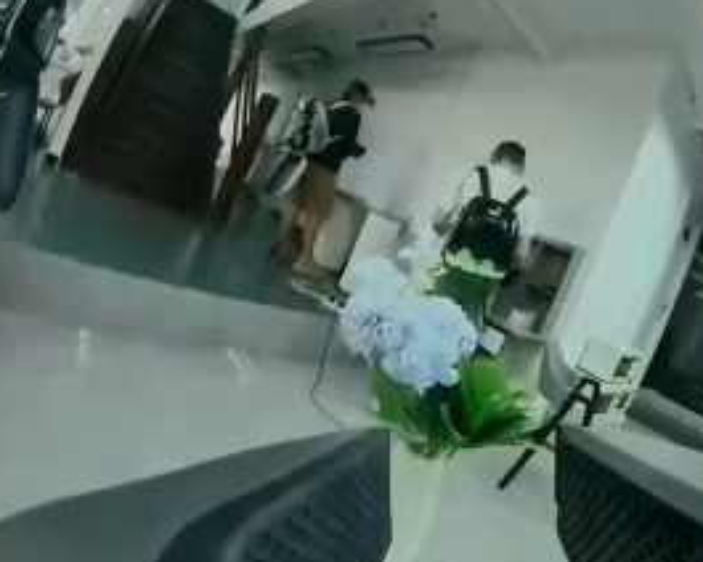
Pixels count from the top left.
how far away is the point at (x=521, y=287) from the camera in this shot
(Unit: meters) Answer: roughly 2.454 m
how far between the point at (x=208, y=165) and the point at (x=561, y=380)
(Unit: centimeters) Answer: roughly 423.3 cm
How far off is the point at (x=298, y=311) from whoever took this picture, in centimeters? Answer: roughly 249.5 cm
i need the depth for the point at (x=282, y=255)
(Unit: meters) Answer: roughly 3.603 m
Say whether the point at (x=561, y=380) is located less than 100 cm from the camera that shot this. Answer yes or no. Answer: no
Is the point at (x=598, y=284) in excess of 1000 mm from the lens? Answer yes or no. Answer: yes
